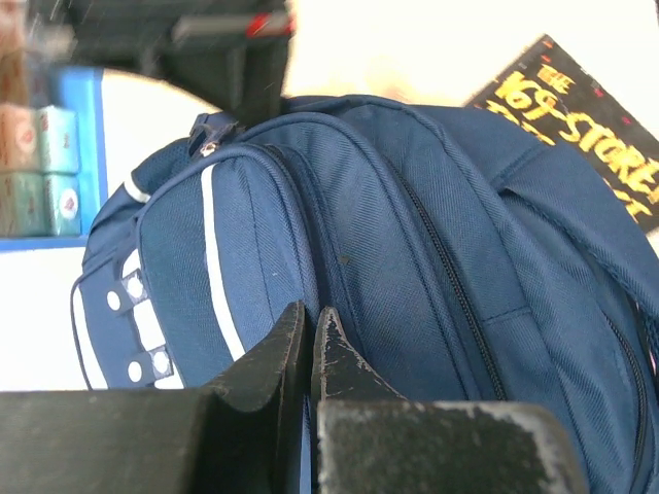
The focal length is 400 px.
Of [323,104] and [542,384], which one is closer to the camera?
[542,384]

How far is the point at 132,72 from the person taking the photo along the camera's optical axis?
0.170 m

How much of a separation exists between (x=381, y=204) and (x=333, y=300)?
0.143 ft

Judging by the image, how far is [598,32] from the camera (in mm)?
239

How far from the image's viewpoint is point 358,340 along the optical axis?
15.1 centimetres

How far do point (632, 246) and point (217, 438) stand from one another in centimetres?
19.6

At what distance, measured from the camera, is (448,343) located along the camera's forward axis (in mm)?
147

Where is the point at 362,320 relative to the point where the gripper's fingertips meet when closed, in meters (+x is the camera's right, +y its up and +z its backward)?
(0.018, -0.002, -0.005)

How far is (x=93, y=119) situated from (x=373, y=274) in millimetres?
434

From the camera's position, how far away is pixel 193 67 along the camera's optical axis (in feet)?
0.615

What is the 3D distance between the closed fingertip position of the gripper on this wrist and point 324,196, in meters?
0.050

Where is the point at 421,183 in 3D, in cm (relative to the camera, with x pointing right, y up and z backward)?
(3.6, 2.8, -17.1)

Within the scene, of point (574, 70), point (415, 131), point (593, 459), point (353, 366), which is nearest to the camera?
point (353, 366)

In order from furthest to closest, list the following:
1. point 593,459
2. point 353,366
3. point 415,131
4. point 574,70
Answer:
point 574,70 → point 415,131 → point 593,459 → point 353,366

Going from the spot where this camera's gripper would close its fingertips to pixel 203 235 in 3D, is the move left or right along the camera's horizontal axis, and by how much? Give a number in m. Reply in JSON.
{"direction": "left", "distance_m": 0.055}

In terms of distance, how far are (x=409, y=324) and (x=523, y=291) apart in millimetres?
51

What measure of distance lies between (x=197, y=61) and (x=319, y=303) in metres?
0.129

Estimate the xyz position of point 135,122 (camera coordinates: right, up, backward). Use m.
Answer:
(-0.215, 0.136, -0.425)

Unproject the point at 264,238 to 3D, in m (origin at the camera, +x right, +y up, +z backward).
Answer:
(-0.030, 0.005, -0.167)

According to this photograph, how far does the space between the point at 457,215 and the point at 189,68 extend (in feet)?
0.459

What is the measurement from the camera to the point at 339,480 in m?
0.030

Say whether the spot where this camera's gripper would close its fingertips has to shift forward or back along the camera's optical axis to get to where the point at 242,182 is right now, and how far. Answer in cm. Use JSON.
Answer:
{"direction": "forward", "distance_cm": 3.0}

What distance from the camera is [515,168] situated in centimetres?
18.3

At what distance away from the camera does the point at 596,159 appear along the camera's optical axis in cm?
22.9

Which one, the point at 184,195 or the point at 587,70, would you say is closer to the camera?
the point at 184,195

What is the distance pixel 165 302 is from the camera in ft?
0.684

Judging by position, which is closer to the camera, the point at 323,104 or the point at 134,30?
the point at 134,30
